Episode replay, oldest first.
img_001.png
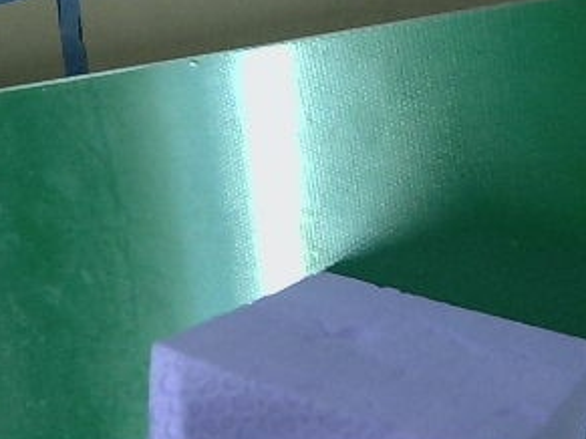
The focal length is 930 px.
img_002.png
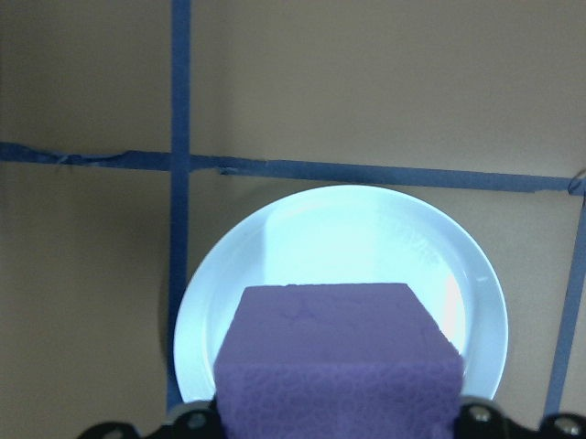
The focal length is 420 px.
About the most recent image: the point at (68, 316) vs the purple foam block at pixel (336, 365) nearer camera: the purple foam block at pixel (336, 365)
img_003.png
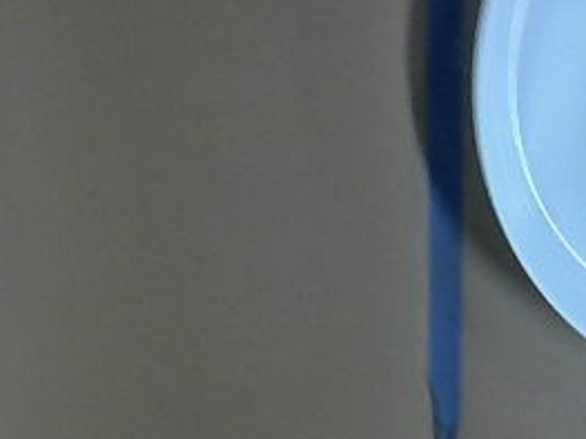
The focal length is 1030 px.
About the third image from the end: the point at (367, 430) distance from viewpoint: 14.3cm
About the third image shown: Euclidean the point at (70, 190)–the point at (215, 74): 5.3cm
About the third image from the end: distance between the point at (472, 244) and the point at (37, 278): 12.1cm
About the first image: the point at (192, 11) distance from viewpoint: 29.3cm
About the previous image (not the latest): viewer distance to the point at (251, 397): 11.2cm
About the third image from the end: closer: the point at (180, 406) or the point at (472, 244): the point at (180, 406)
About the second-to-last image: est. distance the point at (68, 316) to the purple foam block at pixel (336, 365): 20.5cm
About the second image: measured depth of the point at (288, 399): 11.2cm
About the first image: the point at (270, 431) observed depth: 15.1cm
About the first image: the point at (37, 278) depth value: 24.9cm
